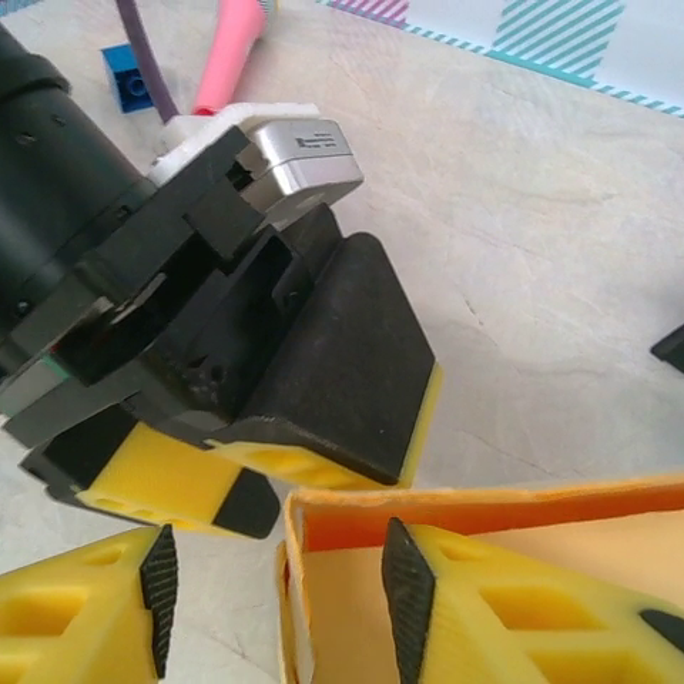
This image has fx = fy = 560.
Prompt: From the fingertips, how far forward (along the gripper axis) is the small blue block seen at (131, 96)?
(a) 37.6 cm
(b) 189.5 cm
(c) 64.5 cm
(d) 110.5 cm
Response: a

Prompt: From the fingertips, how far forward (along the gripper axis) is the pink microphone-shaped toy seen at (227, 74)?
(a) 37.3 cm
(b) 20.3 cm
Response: a

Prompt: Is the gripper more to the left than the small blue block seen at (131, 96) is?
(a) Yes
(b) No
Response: b

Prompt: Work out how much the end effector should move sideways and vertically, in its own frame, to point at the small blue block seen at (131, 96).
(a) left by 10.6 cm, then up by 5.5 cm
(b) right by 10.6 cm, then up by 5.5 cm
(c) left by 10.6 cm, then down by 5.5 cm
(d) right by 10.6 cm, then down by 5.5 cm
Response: a

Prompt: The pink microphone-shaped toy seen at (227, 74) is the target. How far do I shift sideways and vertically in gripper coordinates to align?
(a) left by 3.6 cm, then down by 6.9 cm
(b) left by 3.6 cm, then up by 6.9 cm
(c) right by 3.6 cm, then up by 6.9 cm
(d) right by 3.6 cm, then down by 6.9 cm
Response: b

